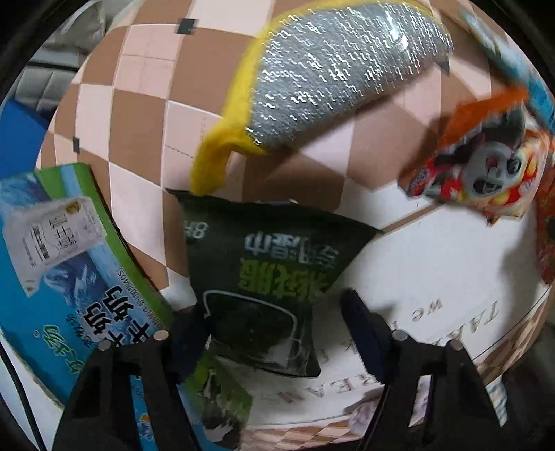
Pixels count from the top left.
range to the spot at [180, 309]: 13.4 centimeters.
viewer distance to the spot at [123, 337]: 9.7 centimeters.
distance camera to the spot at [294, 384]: 15.6 centimeters.
